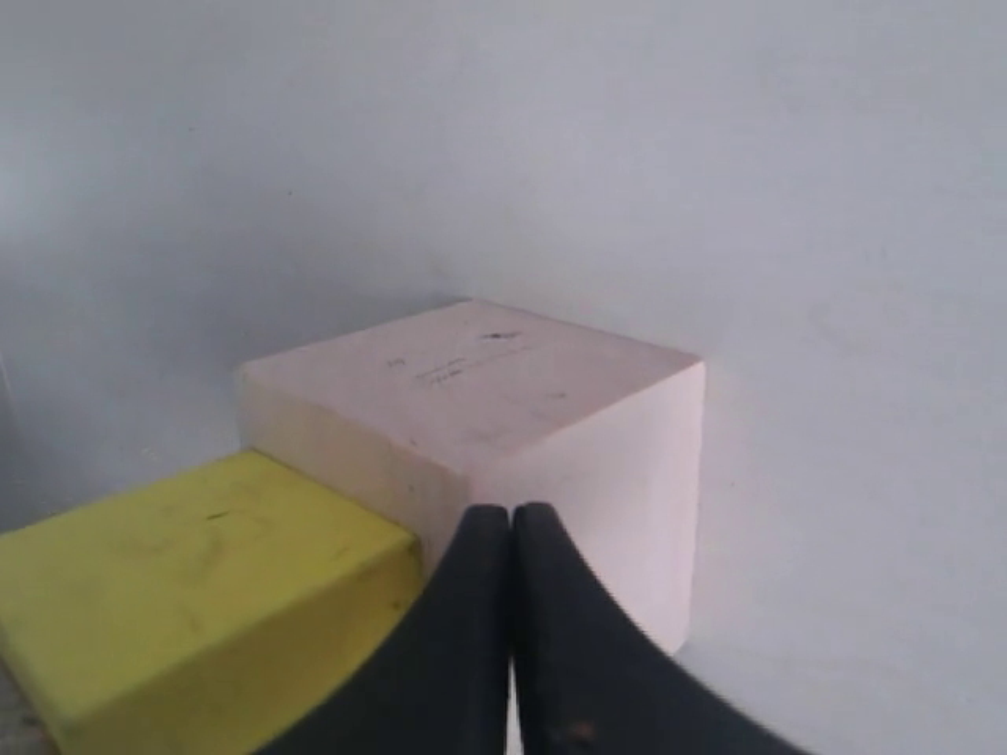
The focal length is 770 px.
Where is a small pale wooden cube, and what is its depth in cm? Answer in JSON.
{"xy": [435, 412], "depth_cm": 15.5}
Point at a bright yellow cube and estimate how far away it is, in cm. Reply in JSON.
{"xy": [186, 612], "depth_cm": 12.4}
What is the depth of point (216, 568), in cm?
13.5
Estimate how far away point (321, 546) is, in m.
0.141
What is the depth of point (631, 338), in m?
0.195
